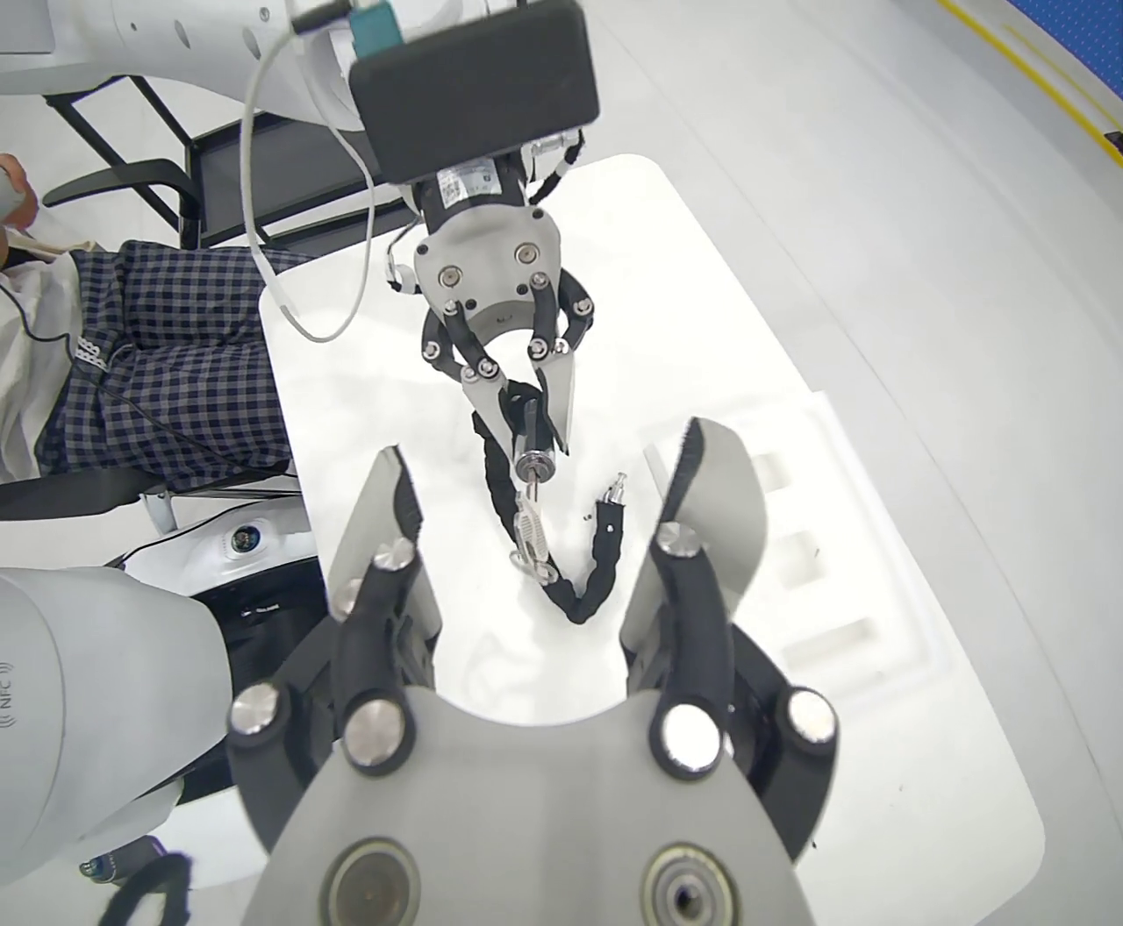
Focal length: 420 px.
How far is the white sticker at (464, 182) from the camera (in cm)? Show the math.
Real size ≈ 3.0 cm
Edge pixels: (440, 189), (497, 174)
Size in pixels = √((497 - 440)² + (189 - 174)²) = 59 px
Distance from the camera = focal length · real size / size in pixels = 420 · 3.0 / 59 = 21.4 cm
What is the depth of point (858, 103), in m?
1.429
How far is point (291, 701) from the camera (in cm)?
6.9
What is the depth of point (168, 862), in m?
0.569
